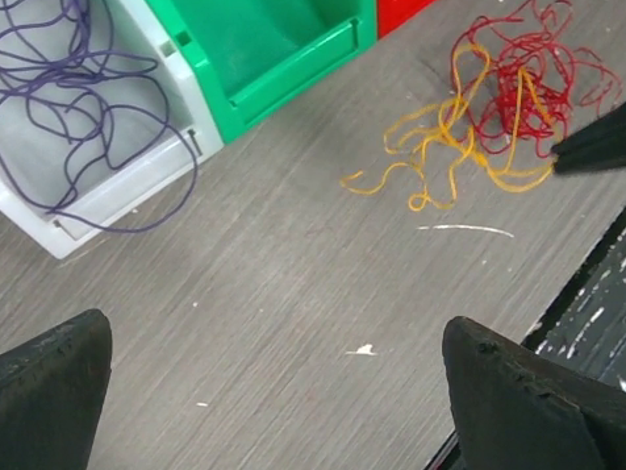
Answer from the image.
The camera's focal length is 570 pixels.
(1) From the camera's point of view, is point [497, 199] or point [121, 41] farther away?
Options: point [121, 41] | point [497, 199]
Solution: point [497, 199]
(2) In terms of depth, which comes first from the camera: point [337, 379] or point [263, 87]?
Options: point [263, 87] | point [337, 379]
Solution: point [263, 87]
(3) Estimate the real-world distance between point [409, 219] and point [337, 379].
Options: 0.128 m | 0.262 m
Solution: 0.128 m
